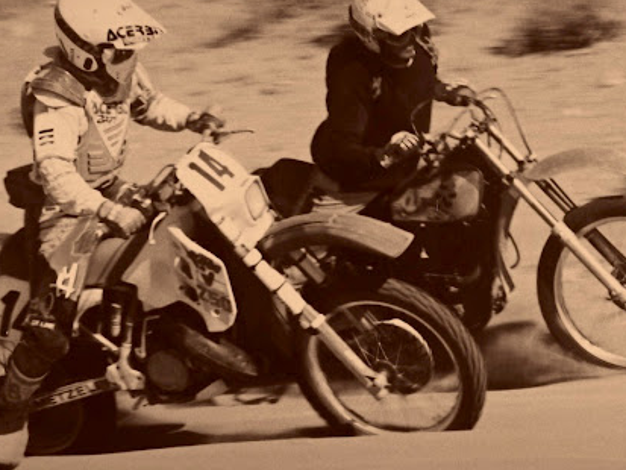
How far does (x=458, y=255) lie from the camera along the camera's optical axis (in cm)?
1443

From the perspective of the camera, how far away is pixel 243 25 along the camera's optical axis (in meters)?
25.4

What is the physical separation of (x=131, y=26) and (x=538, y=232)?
16.6 ft

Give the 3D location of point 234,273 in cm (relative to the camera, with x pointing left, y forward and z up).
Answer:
(26, 1365, -13)

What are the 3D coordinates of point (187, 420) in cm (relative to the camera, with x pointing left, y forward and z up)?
(45, 1480, -67)

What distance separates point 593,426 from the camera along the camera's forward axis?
44.6ft

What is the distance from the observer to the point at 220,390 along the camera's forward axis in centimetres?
1408

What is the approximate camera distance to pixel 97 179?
14.2 metres

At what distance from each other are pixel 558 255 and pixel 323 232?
1.50 m

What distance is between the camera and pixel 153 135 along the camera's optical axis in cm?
2261

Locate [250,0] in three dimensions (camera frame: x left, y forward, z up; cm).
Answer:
(39, 2598, 148)

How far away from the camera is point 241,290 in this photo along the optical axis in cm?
1369

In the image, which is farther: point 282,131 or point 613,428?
point 282,131

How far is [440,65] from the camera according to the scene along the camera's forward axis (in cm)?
2322

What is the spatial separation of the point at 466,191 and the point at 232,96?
9.29 meters

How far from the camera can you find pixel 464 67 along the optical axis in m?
23.5

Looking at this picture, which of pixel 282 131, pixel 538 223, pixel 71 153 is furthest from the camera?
pixel 282 131

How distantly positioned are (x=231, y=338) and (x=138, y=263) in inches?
16.6

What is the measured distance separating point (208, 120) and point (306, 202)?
0.72 m

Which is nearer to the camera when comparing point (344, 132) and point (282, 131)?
point (344, 132)

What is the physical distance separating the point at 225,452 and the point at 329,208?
1.19 meters

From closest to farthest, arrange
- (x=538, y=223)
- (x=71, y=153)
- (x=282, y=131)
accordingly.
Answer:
(x=71, y=153)
(x=538, y=223)
(x=282, y=131)
